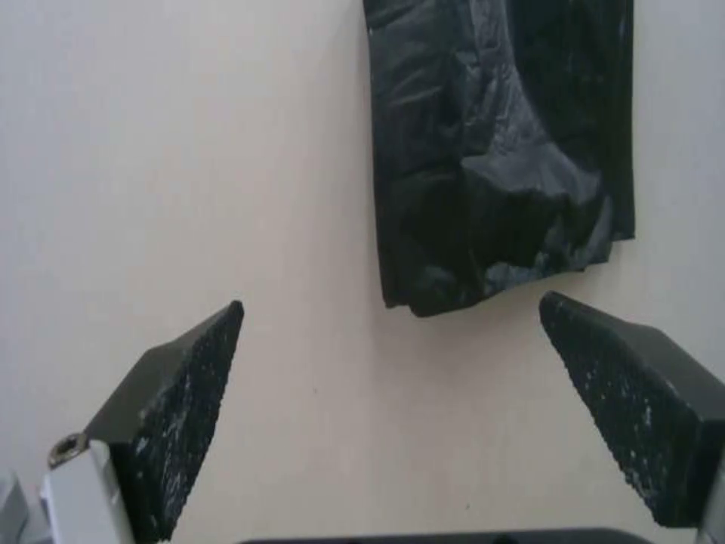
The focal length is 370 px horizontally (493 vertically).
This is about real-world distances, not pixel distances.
Query: What's the length of the vector from point (355, 213) to point (382, 348)? Tell me briefly.
Result: Roughly 13.6 centimetres.
Query: How far does point (335, 392) lie from the point of view of this shot? Tell me briefly.
Result: 48.8 centimetres.
Query: Has point (408, 143) got more than 90 centimetres of space between it and the camera?
Result: no
Query: how far away is point (382, 348) from the camera in this shot
Tell me briefly.
Result: 48.0 centimetres from the camera.
